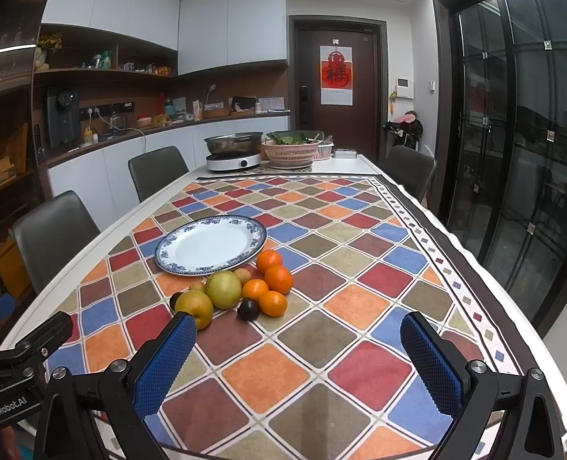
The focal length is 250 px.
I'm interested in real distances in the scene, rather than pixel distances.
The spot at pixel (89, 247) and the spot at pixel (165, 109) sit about 7 ft from each other.
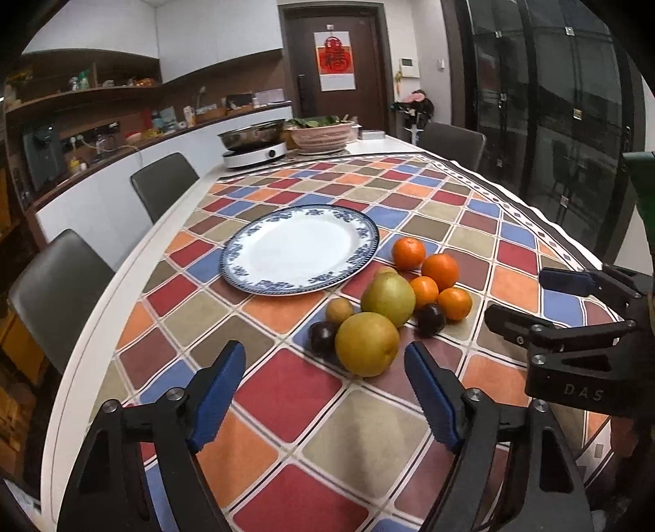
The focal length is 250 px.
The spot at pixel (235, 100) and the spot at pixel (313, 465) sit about 8 ft from each other.
